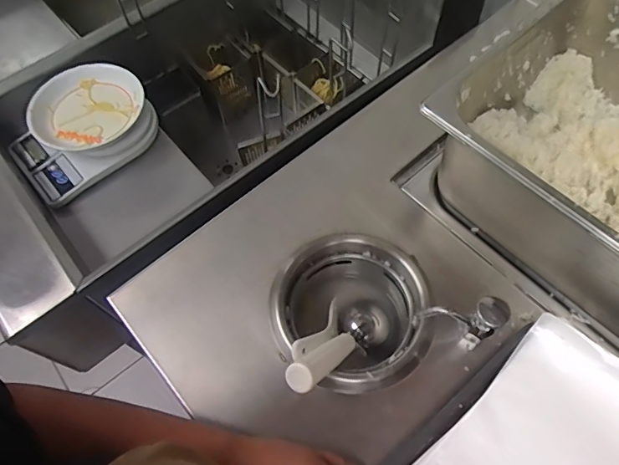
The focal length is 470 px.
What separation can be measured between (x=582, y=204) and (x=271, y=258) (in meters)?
0.371

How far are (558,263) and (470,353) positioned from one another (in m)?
0.124

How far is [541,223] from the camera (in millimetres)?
457

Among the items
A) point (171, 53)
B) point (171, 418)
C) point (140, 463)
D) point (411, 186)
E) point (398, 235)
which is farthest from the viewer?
point (171, 53)

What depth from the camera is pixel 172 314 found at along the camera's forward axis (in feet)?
1.631

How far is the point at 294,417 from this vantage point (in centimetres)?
45.4

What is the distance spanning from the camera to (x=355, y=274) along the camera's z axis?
1.796 ft

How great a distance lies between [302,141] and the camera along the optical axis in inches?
25.71

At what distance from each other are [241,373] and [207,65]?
70.3cm

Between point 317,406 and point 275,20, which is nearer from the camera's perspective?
point 317,406

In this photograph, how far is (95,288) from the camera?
58.4 cm

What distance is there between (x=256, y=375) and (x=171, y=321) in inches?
4.26

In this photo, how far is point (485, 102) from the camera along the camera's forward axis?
21.23 inches

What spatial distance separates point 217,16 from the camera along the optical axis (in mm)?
871

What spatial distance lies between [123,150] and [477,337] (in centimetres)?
58.1

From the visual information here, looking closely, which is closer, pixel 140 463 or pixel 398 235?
pixel 140 463

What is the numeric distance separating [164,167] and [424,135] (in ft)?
1.389

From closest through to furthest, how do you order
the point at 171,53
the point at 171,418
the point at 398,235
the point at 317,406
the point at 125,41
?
the point at 171,418, the point at 317,406, the point at 398,235, the point at 125,41, the point at 171,53

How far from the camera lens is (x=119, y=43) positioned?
801mm

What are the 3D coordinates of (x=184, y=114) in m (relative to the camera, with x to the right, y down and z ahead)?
(-0.249, -0.234, 0.930)

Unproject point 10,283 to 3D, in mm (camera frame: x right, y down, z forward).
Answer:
(-363, 62, 566)

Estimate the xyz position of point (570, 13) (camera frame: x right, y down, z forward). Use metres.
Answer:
(0.303, -0.255, 0.543)

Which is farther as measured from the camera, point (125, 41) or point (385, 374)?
point (125, 41)
